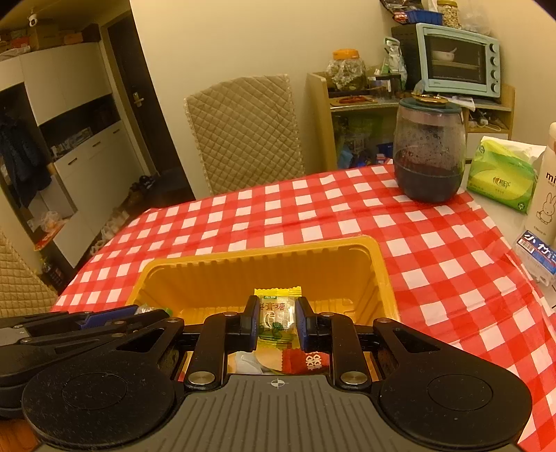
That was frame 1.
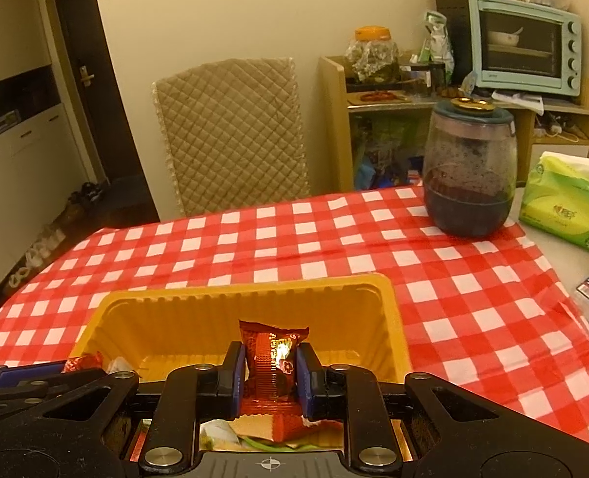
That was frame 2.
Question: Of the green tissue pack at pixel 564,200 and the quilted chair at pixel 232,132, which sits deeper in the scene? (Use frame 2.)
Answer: The quilted chair

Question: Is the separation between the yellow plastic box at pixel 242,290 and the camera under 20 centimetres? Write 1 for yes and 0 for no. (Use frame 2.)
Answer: 0

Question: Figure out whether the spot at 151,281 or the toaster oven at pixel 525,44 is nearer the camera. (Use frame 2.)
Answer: The spot at 151,281

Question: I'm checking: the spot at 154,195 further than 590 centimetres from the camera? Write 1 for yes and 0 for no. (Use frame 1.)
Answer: 0

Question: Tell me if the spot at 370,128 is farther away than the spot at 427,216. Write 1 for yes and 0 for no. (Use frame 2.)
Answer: 1

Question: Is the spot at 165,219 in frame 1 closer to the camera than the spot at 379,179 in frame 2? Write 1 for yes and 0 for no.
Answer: 1

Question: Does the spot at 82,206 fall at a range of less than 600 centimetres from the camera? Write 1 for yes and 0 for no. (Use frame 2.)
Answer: 1

